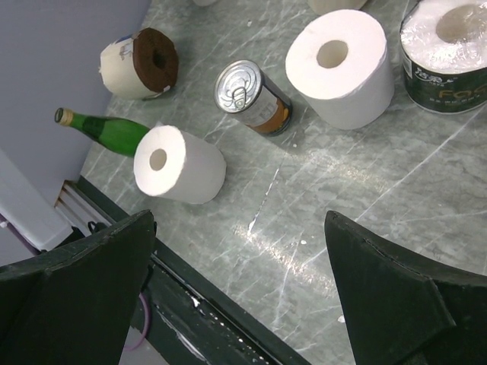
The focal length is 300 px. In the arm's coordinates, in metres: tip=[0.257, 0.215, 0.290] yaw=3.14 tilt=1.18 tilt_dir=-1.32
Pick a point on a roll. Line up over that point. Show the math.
Roll: pixel (338, 68)
Going straight down, the gripper lands at: (361, 239)
Gap right in the image ≈ 0.014 m (measured parallel to the ground, though from here the point appears left of the landing spot)
Gap up in the image ≈ 0.179 m
Image right, in the arm's axes = (cos(yaw), sin(yaw)) = (cos(3.14), sin(3.14)) = (-1.000, 0.002)
Image up, in the arm's axes = (-sin(yaw), cos(yaw)) = (-0.002, -1.000)
Move = gap right × image right + gap up × image up = 0.014 × (-1.000, 0.002) + 0.179 × (-0.002, -1.000) = (-0.014, -0.179) m
Target = tip + move = (0.257, 0.215) + (-0.014, -0.179) = (0.243, 0.036) m
Length of the move = √((-0.014)² + (-0.179)²) = 0.180 m
Lined up before the move (within 0.02 m)? 0.180 ≥ 0.02, so no
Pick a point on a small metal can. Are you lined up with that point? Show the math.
Small metal can: pixel (246, 94)
Going straight down, the gripper lands at: (361, 239)
Gap right in the image ≈ -0.102 m
Gap up in the image ≈ 0.179 m
Image right, in the arm's axes = (cos(yaw), sin(yaw)) = (cos(3.14), sin(3.14)) = (-1.000, 0.002)
Image up, in the arm's axes = (-sin(yaw), cos(yaw)) = (-0.002, -1.000)
Move = gap right × image right + gap up × image up = -0.102 × (-1.000, 0.002) + 0.179 × (-0.002, -1.000) = (0.102, -0.179) m
Target = tip + move = (0.257, 0.215) + (0.102, -0.179) = (0.359, 0.036) m
Length of the move = √(0.102² + (-0.179)²) = 0.206 m
Lined up (within 0.02 m)? 0.206 ≥ 0.02, so no
